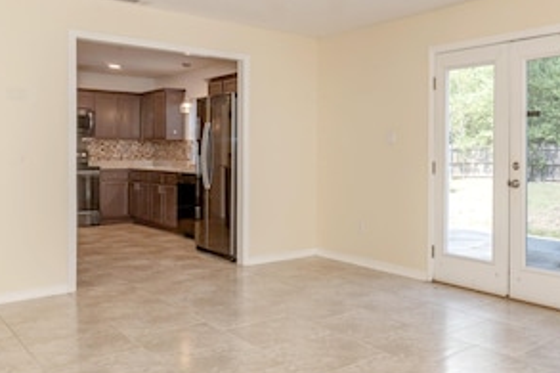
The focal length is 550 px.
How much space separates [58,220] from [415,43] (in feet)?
12.0

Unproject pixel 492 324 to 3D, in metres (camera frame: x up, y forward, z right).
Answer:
(-1.01, 3.91, 1.56)

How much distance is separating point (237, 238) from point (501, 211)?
9.91 feet

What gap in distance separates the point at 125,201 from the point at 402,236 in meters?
5.95

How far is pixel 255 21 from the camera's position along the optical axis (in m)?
5.89

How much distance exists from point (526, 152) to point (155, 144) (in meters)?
7.78

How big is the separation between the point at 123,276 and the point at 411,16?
386 centimetres

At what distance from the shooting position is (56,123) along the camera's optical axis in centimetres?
517

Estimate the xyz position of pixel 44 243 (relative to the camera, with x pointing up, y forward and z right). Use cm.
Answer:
(-48, 520, -196)

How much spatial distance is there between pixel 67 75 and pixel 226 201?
86.7 inches

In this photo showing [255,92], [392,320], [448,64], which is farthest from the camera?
[255,92]

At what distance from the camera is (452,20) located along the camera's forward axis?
16.1ft

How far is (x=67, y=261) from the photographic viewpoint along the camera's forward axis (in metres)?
5.30

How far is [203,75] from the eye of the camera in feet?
29.9

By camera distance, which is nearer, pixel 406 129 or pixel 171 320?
pixel 171 320

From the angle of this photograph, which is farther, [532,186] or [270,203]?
[270,203]

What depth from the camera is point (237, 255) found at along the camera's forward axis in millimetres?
6399

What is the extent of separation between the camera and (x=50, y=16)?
507 centimetres

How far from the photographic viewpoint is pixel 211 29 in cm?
590

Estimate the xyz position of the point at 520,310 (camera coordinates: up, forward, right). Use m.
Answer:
(-0.99, 4.20, 1.92)

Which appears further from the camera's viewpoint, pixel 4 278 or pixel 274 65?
pixel 274 65

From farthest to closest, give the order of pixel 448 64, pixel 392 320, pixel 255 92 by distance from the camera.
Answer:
pixel 255 92, pixel 448 64, pixel 392 320

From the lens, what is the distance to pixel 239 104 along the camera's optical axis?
6.25m
